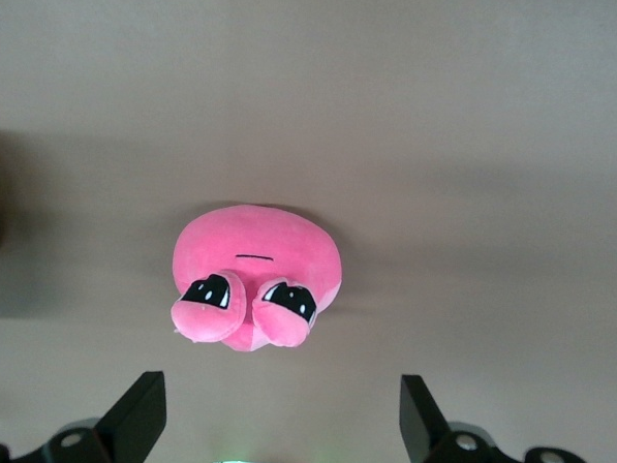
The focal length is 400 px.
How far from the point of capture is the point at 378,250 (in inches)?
19.93

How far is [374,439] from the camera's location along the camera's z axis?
2.047 ft

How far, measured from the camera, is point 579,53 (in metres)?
0.420

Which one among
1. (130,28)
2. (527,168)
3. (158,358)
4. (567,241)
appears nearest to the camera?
(130,28)

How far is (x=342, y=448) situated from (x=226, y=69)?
576mm

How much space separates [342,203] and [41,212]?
0.372m

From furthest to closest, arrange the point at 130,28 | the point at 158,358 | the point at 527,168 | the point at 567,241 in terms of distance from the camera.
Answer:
1. the point at 158,358
2. the point at 567,241
3. the point at 527,168
4. the point at 130,28

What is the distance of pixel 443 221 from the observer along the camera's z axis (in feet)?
1.609

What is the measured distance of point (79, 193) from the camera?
19.14 inches

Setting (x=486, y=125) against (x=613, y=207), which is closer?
(x=486, y=125)

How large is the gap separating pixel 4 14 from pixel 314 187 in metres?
0.369

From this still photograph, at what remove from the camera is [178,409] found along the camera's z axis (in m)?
0.608

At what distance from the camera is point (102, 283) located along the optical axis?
53.0 cm

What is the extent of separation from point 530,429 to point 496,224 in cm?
36.0

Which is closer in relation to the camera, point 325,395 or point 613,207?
point 613,207

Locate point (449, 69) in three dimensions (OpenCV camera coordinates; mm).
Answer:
(151, -174, 428)

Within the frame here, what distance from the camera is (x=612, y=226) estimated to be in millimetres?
489

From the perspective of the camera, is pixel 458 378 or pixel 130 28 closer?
pixel 130 28

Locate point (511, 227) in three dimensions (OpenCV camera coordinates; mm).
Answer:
(252, -5, 492)

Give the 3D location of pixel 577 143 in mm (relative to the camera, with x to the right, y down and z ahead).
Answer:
(309, -102, 453)

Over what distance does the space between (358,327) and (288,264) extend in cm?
21.9

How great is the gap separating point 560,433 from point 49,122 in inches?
32.93

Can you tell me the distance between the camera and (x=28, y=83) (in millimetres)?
441
